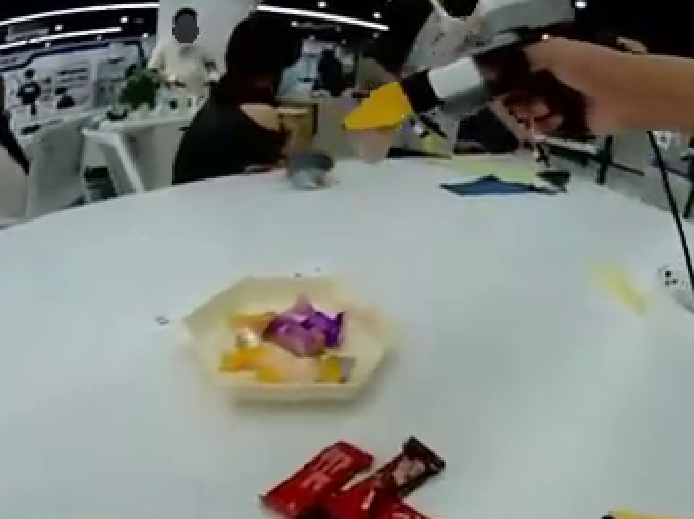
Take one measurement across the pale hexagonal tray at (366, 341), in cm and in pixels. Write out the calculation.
Real size ~ 20.0 cm
Opposite edges: (191, 339), (389, 339)
Size in pixels = 389 - 191 = 198 px
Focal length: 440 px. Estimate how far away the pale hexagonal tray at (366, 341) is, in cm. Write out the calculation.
Distance = focal length * real size / size in pixels = 440 * 20.0 / 198 = 44.4 cm
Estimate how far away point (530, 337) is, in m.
0.50
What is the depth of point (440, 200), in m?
0.99
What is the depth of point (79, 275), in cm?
54.8
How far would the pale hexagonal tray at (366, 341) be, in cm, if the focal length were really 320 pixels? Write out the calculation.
Distance = focal length * real size / size in pixels = 320 * 20.0 / 198 = 32.3 cm
